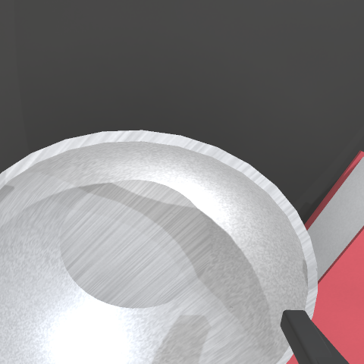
The separation between the fingertips and the bowl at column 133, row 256 measures 39 mm.
